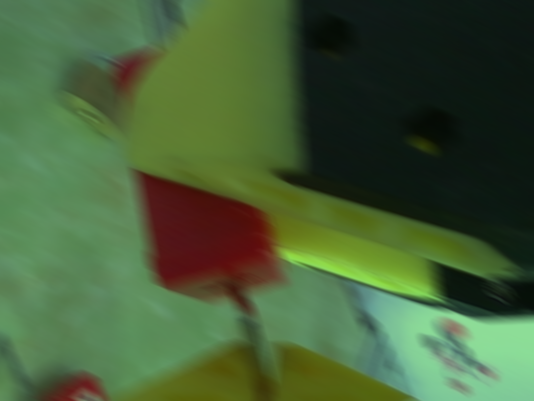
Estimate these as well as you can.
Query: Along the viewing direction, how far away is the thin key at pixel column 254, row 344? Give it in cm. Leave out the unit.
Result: 8.0
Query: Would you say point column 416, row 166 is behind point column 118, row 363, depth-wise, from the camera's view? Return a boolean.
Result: False
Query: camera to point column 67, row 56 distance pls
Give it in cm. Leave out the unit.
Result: 34.5
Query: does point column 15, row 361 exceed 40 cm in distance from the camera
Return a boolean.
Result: False
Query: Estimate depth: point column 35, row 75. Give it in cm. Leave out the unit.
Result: 31.4
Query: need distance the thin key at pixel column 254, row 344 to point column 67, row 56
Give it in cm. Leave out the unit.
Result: 33.5
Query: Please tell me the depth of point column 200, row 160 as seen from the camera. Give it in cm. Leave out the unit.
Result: 6.4
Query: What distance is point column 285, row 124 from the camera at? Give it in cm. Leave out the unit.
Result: 5.5
